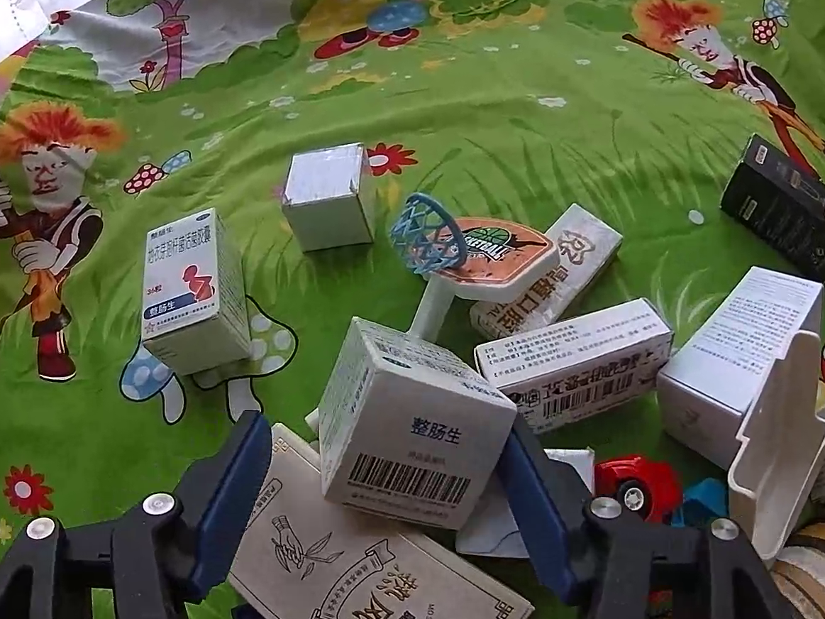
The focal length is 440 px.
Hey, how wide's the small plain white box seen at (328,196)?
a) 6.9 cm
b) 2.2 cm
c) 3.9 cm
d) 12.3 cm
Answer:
c
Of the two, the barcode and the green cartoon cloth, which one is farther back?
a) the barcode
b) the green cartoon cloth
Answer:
b
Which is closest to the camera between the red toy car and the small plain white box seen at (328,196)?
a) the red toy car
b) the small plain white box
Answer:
a
